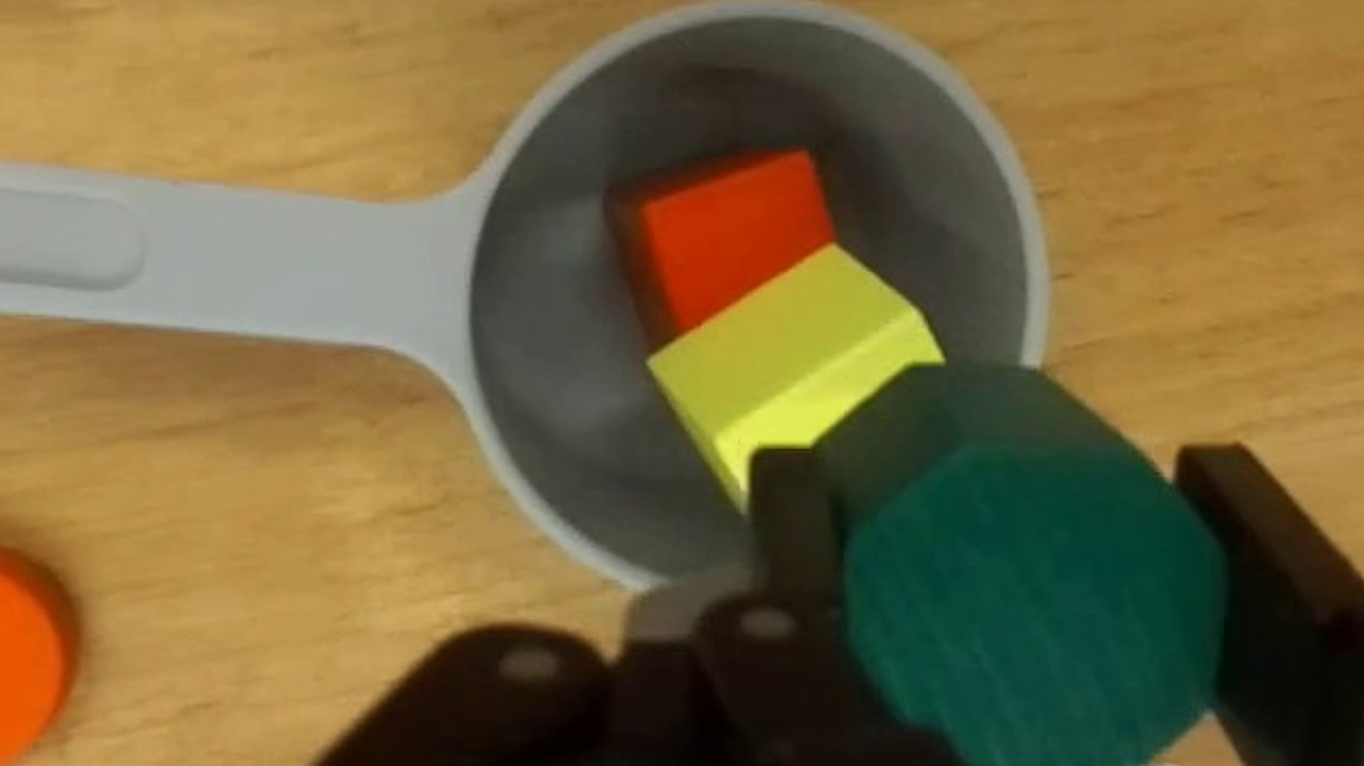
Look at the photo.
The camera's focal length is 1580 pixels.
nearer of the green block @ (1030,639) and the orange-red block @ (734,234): The green block.
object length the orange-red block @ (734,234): 3cm.
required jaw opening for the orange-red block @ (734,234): 2cm.
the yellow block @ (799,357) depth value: 22cm.
